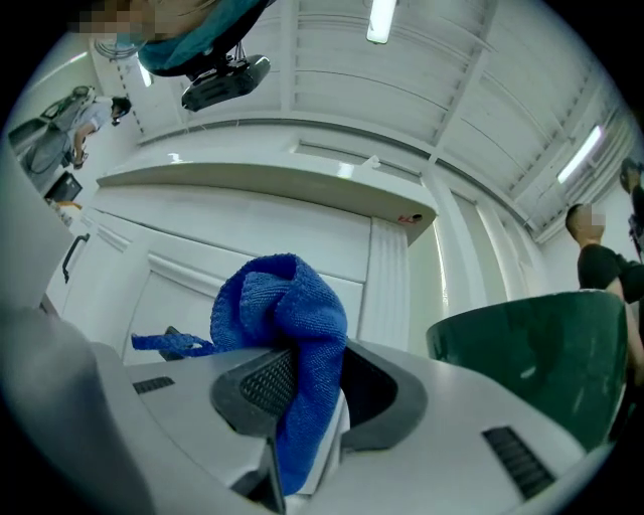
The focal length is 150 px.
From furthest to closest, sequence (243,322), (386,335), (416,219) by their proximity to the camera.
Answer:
(416,219) → (386,335) → (243,322)

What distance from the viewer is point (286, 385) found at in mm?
79

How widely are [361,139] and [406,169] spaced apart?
713 mm

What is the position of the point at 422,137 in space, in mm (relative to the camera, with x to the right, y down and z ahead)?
(1339, -1700, 1484)

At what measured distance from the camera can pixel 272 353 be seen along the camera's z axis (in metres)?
0.07

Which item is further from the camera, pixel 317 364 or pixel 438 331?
pixel 438 331

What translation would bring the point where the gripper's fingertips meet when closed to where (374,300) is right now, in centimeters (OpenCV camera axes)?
(5.8, -1.7, 3.6)

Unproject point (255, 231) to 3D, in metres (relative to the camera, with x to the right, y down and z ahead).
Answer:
(-0.077, -0.036, 0.163)

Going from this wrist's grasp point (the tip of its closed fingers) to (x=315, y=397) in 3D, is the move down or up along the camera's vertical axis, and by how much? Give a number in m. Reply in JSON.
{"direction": "down", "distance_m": 0.036}

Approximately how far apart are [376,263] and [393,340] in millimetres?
81

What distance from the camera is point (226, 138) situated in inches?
54.36

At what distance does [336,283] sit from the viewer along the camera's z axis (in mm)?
146

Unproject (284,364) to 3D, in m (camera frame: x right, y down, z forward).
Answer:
(-0.022, 0.059, 0.078)

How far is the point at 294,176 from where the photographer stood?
168 millimetres

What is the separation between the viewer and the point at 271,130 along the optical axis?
1.53m

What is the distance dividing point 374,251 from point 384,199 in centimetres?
6.6

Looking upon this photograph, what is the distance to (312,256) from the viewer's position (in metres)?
0.16

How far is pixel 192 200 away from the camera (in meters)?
0.18

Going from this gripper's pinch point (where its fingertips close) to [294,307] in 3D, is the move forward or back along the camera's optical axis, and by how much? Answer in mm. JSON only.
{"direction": "back", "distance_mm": 25}

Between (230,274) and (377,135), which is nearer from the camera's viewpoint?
(230,274)

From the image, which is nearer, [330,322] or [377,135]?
[330,322]

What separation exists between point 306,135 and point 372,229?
220.2 centimetres

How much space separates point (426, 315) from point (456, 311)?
241 millimetres

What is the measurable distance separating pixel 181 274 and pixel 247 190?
140mm

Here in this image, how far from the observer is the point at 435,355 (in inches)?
15.43

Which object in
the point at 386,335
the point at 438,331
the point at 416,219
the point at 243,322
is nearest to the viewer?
the point at 243,322

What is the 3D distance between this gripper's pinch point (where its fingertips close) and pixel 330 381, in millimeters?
35
